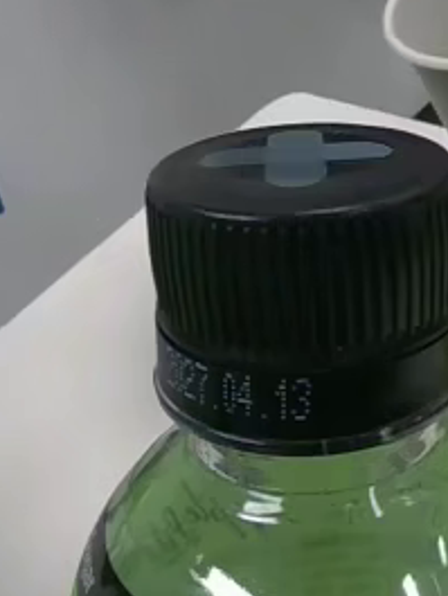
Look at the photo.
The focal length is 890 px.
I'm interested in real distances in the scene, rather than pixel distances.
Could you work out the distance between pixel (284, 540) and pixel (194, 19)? About 190.7 cm.
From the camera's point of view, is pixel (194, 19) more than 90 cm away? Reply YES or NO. YES.
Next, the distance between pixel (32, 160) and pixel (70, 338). About 100.6 cm.
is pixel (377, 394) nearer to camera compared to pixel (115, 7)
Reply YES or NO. YES.
